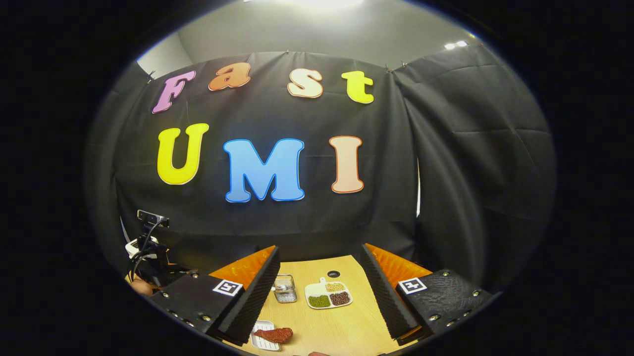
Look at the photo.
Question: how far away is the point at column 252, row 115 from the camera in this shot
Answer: 622 millimeters

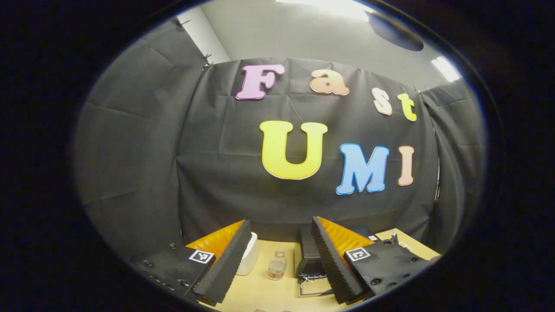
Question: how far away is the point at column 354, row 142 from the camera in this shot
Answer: 697 millimeters

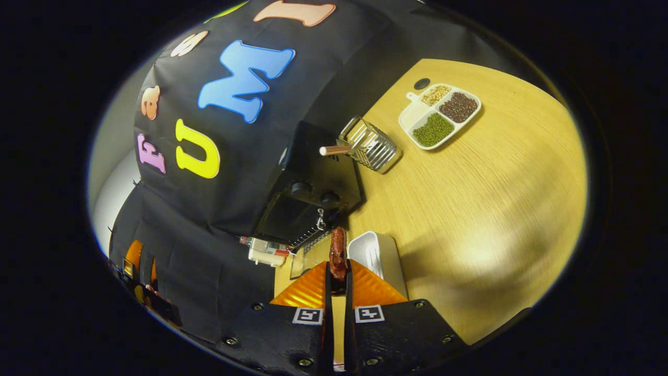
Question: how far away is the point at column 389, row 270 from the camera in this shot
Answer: 184 millimeters

